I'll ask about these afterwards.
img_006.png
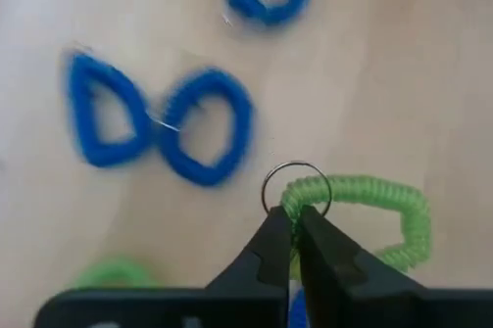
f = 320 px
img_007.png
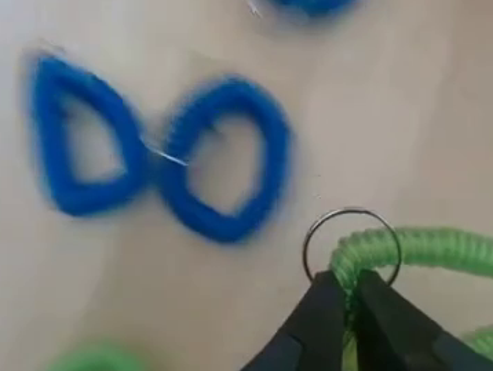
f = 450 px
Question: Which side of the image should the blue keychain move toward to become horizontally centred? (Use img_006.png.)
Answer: Right

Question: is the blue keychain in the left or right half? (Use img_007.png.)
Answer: Left

